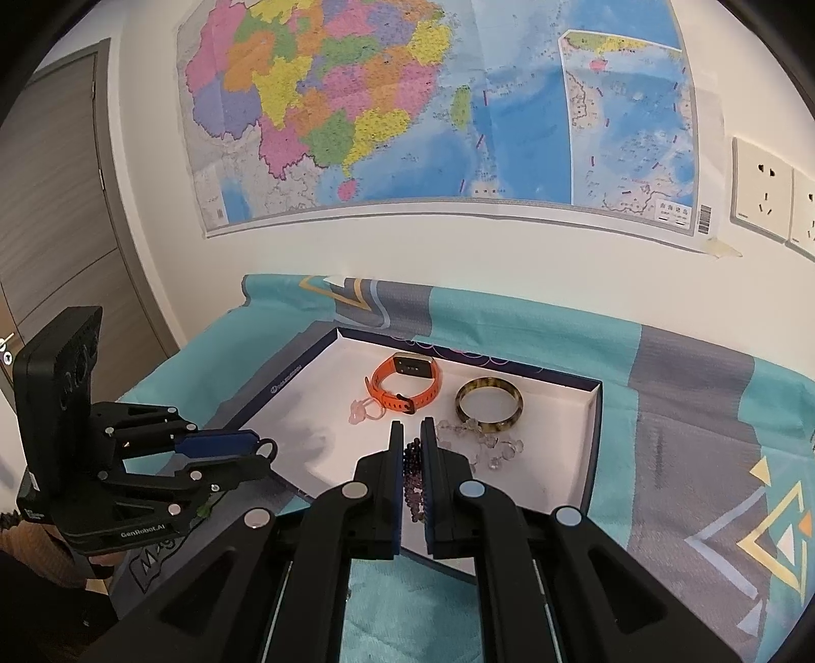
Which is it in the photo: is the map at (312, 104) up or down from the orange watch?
up
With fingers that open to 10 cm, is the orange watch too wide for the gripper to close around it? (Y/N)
N
